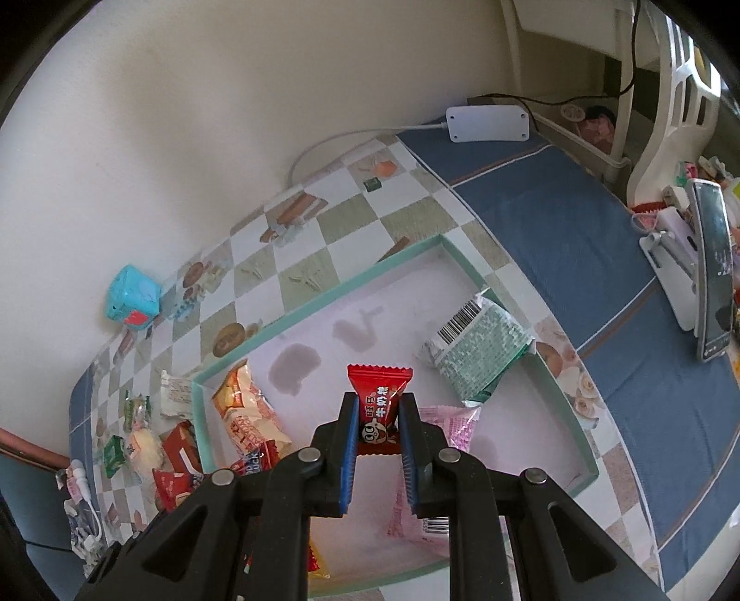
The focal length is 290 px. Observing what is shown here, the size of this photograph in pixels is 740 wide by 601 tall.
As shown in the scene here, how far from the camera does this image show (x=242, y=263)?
0.351 metres

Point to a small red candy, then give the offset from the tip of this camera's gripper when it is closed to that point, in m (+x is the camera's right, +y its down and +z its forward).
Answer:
(379, 407), offset (0.001, -0.002, -0.013)

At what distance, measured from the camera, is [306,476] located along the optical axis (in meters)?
0.070

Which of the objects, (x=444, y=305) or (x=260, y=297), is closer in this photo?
(x=444, y=305)

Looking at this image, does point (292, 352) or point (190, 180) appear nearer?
point (292, 352)

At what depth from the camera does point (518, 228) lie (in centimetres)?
24.8

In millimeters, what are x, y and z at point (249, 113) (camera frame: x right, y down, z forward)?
(-168, -285, 276)

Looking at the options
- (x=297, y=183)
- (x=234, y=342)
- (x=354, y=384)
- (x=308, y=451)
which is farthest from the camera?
(x=297, y=183)

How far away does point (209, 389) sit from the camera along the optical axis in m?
0.268

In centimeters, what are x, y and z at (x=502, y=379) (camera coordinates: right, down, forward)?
(9.6, 4.0, 19.7)

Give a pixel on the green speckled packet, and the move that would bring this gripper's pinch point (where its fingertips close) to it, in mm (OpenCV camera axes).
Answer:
(481, 356), offset (68, -17, 45)

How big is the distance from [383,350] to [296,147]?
32.4cm

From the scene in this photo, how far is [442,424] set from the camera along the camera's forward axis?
16.6cm

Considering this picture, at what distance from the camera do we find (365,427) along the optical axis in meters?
0.112

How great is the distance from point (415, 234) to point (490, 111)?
0.760 feet

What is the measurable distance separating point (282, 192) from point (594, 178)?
44.4cm

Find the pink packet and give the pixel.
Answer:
(446, 430)

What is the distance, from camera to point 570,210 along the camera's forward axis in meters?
0.238

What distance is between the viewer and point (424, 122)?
0.371 metres

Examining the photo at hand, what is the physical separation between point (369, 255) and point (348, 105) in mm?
248
